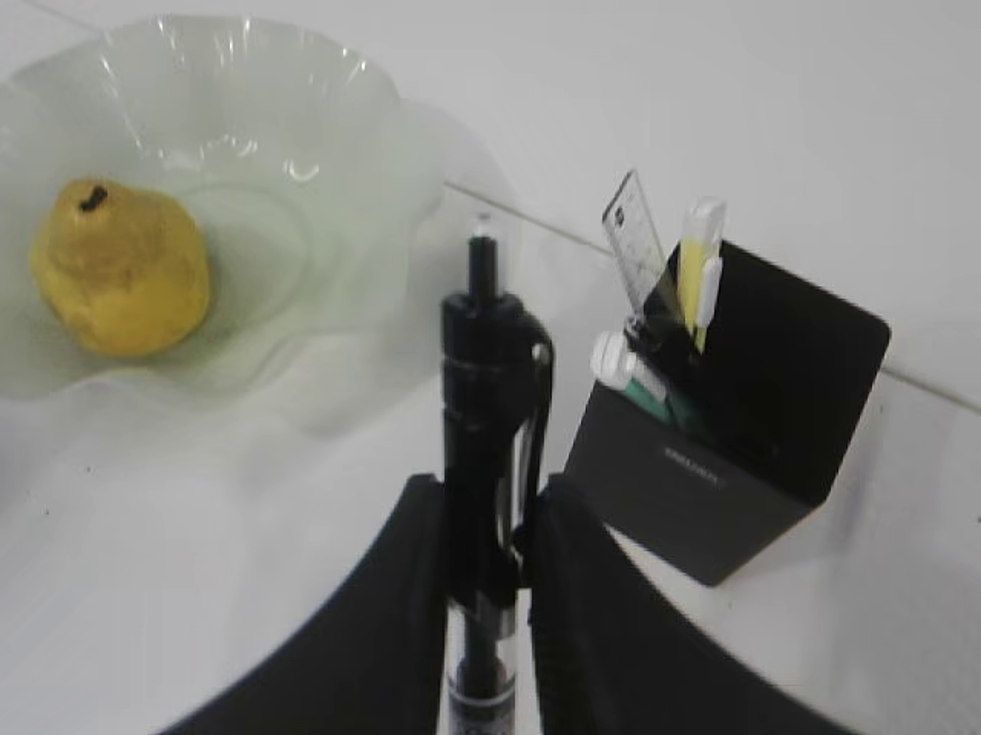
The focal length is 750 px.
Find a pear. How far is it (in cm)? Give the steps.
Position in the image: (121, 268)
Edges: (101, 354), (142, 189)
Apparent span = sqrt((142 - 101)^2 + (354 - 189)^2) = 170 px
Physical span ≈ 7.0 cm
Distance = focal length * physical span / apparent span = 750 * 7.0 / 170 = 30.9 cm
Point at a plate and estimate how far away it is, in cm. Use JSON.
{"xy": [308, 170], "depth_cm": 39.4}
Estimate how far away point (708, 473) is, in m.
0.234
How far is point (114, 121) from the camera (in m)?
0.377
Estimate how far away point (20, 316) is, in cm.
31.8
